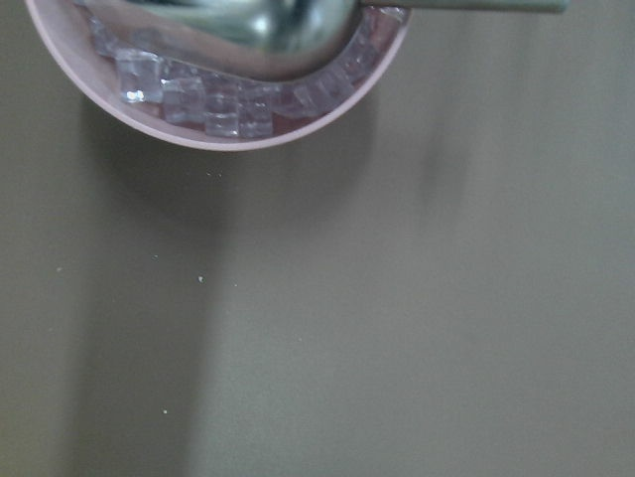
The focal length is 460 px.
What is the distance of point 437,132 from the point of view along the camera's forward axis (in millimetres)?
362

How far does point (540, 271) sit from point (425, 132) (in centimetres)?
14.3

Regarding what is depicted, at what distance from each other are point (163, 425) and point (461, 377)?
234 mm

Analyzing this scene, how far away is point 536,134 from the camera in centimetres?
36.5

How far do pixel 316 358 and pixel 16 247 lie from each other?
0.795 ft

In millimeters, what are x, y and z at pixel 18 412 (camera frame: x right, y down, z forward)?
(-227, 133, 345)

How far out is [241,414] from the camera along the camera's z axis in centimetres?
35.3

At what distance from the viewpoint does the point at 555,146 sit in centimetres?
36.6

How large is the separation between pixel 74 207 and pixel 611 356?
0.44m

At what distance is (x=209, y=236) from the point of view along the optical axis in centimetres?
35.3

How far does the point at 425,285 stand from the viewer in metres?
0.36

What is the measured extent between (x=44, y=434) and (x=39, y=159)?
208 millimetres

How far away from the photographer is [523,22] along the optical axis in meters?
0.36

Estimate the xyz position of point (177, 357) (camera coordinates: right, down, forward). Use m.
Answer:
(-0.108, 0.092, 0.351)

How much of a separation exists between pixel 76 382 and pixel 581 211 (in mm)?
415

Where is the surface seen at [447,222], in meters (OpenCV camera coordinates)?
(0.102, -0.012, 0.362)

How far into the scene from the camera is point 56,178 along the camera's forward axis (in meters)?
0.35

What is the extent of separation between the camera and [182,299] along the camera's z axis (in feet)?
1.15
